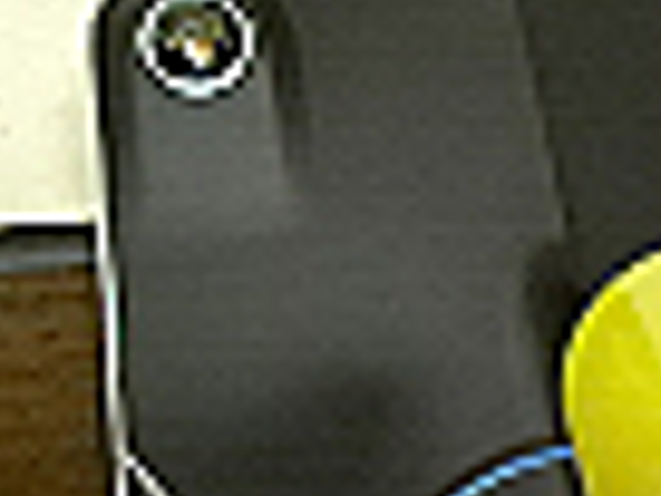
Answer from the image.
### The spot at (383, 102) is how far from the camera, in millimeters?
449 millimeters.

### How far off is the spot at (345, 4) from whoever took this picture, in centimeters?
45.8 centimeters.

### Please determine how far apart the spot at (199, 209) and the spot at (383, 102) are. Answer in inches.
4.2 inches.

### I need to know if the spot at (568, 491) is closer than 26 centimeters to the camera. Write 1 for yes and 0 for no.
0

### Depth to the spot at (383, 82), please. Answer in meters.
0.451 meters.

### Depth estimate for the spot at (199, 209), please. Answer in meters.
0.436 meters.

